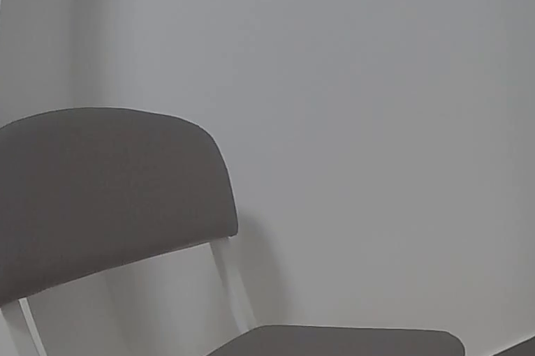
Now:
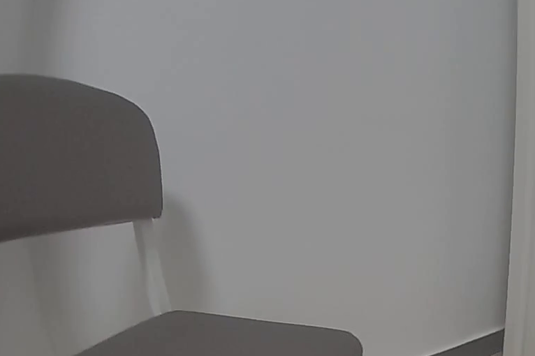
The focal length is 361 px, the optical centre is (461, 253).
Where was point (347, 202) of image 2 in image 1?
[420, 198]
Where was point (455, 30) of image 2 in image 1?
[505, 11]
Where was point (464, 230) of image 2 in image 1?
out of view
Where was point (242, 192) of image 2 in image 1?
[314, 200]
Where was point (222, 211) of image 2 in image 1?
[297, 221]
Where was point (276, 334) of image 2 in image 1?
[374, 341]
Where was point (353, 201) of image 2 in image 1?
[426, 197]
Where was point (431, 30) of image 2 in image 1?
[481, 14]
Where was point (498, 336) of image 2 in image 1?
out of view
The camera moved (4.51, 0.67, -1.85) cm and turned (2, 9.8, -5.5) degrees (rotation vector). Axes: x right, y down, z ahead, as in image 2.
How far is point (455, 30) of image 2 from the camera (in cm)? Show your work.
Same point in image 1: (505, 11)
Lens distortion: too large to triangulate
Depth by eye ~ 92.0 cm
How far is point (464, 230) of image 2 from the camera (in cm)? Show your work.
Same point in image 1: out of view, so can't triangulate
Depth by eye ~ 109.0 cm
